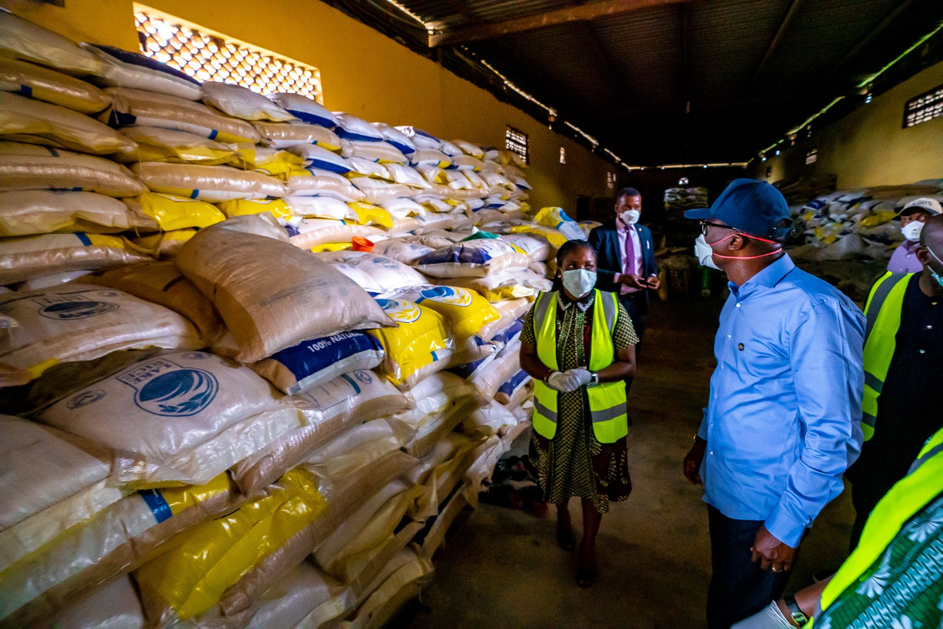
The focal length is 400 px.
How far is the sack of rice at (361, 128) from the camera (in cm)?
314.1
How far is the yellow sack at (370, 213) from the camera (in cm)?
312.3
